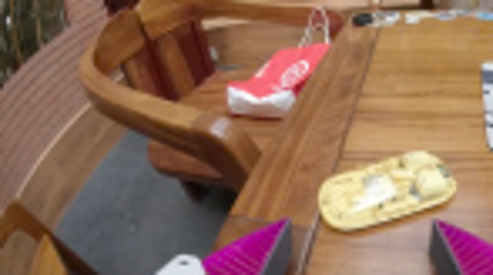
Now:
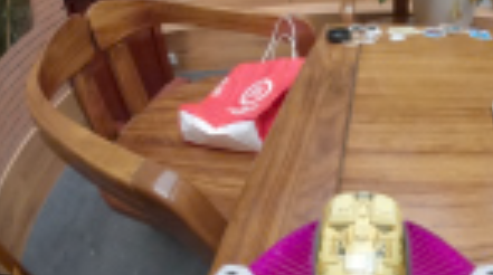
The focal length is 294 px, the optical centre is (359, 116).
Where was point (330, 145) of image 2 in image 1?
[348, 93]
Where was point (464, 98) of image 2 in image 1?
[459, 61]
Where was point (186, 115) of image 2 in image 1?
[233, 90]
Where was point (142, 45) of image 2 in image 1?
[185, 39]
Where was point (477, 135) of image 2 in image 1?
[464, 84]
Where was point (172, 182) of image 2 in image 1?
[226, 125]
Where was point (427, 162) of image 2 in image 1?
[420, 101]
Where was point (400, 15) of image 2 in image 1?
[427, 6]
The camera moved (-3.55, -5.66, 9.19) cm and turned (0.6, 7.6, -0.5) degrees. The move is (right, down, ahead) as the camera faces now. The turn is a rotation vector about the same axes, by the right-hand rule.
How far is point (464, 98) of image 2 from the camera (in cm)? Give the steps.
In image 1: (459, 61)
Lens distortion: too large to triangulate
Depth by eye ~ 35.2 cm
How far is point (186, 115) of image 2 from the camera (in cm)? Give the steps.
In image 1: (233, 90)
Lens distortion: too large to triangulate
Depth by eye ~ 51.7 cm
